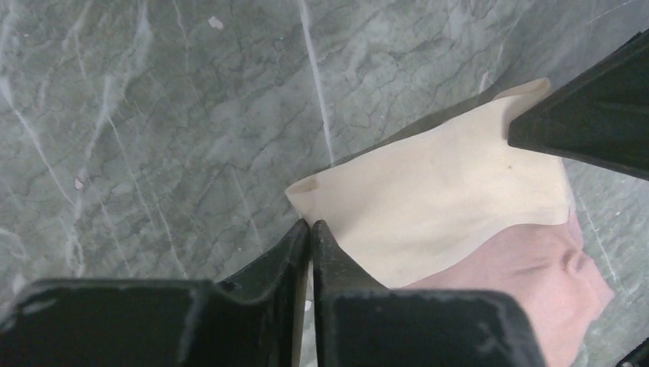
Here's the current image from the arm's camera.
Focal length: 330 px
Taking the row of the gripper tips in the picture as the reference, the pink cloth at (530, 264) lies below it.
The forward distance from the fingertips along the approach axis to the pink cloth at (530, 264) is 0.6 centimeters.
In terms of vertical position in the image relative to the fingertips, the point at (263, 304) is further down.
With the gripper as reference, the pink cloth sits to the right.
